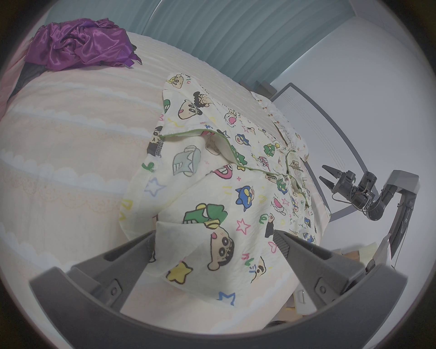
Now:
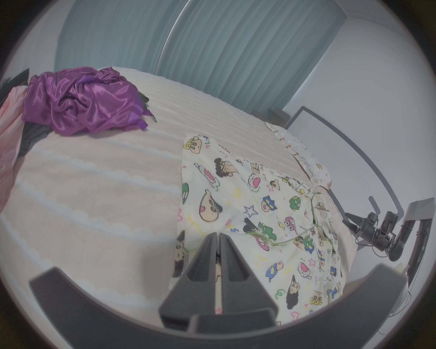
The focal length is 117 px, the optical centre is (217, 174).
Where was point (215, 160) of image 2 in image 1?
[194, 93]
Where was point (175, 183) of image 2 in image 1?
[154, 101]
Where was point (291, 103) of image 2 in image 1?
[279, 79]
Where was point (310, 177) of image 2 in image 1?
[288, 144]
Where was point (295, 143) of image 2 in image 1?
[277, 113]
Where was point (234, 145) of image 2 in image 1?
[214, 94]
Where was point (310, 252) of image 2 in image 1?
[284, 193]
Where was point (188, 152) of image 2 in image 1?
[170, 85]
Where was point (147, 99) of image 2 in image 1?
[135, 47]
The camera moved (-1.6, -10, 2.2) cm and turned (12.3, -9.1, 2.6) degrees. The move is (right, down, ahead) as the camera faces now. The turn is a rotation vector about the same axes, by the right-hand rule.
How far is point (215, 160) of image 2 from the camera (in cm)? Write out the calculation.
Same point in image 1: (194, 93)
Lens distortion: too large to triangulate
Depth by eye ~ 26.2 cm
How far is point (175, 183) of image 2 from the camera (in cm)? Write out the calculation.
Same point in image 1: (154, 101)
Lens distortion: too large to triangulate
Depth by eye ~ 19.2 cm
